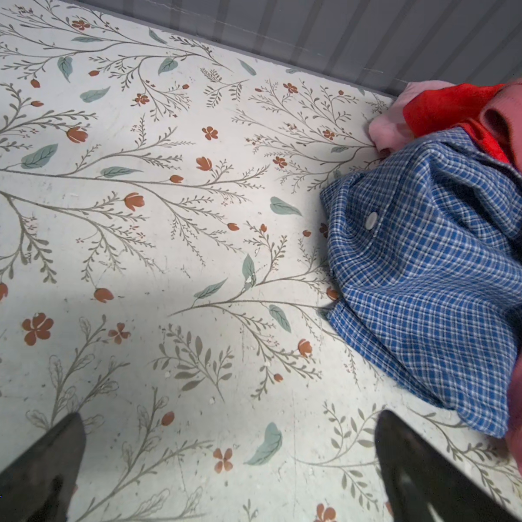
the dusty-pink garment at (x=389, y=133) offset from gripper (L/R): Right 7.6 inches
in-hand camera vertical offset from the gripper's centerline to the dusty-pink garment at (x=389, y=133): Up 2.3 inches
